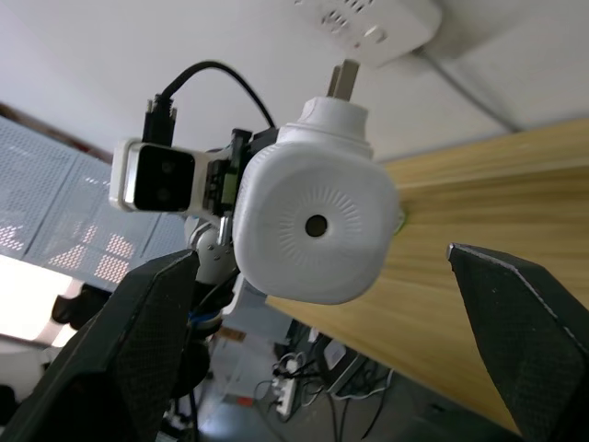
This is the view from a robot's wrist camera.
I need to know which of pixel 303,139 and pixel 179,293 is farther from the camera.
Pixel 303,139

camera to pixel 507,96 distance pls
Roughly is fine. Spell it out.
Thirty-five centimetres

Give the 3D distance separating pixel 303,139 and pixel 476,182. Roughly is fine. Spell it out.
Thirty-seven centimetres

